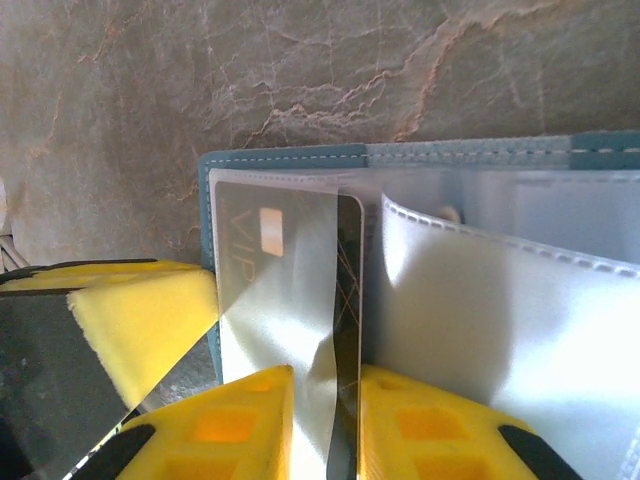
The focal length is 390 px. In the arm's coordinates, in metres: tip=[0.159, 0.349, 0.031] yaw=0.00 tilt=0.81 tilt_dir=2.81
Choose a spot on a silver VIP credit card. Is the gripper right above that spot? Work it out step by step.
Silver VIP credit card: at (290, 300)
Spot straight below the gripper: (325, 383)
Offset right in the image ~ -0.010 m
Offset up in the image ~ 0.019 m
Image right, in the arm's axes = (cos(yaw), sin(yaw)) = (cos(0.00), sin(0.00)) = (1.000, 0.000)
Image up, in the arm's axes = (-sin(yaw), cos(yaw)) = (0.000, 1.000)
Move = offset right * image right + offset up * image up = -0.010 * (1.000, 0.000) + 0.019 * (0.000, 1.000) = (-0.010, 0.019) m
Goal = tip + move = (0.159, 0.349) + (-0.010, 0.019) = (0.149, 0.368) m
Length of the move = sqrt((-0.010)**2 + 0.019**2) = 0.021 m
Lined up (within 0.02 m)? 0.021 >= 0.02, so no
